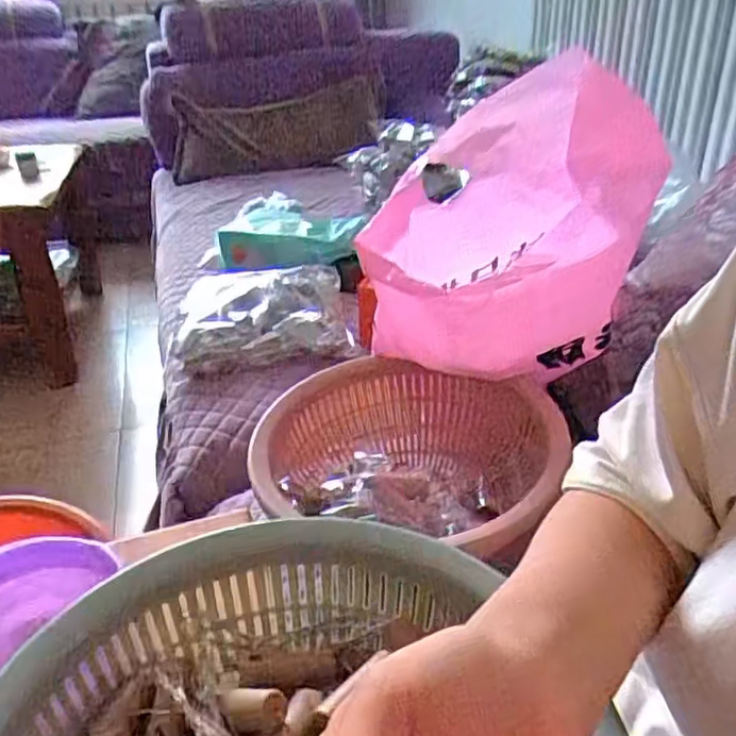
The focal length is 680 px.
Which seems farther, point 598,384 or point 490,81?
point 490,81

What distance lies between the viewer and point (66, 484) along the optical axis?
6.170 ft

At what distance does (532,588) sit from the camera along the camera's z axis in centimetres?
26.6

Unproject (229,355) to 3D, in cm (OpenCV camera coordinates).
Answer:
(-19.5, -1.7, 95.6)

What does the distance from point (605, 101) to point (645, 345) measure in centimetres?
24.8

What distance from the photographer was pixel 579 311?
2.022 ft

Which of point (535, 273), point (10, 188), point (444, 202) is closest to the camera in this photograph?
point (535, 273)

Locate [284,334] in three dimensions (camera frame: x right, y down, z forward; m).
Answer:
(-0.119, -0.048, 0.970)

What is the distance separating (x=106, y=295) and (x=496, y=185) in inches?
69.18

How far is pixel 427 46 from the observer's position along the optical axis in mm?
1783

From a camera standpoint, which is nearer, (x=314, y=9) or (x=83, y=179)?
(x=314, y=9)

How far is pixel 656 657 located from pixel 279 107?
70.78 inches

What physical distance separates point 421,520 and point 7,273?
165.5 cm

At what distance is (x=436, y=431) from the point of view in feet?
2.431

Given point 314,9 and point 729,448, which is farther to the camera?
point 314,9

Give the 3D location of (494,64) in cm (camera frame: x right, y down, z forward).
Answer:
(29.1, -70.2, 157.6)

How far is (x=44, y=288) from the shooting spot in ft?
6.087

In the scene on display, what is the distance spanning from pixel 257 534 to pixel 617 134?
0.526 meters

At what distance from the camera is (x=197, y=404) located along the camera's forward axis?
0.921 metres

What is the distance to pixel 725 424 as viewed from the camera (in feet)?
0.929

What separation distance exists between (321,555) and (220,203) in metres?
1.374

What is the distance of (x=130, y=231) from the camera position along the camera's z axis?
2146 mm

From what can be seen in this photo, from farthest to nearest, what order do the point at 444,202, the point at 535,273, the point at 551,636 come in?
the point at 444,202 → the point at 535,273 → the point at 551,636
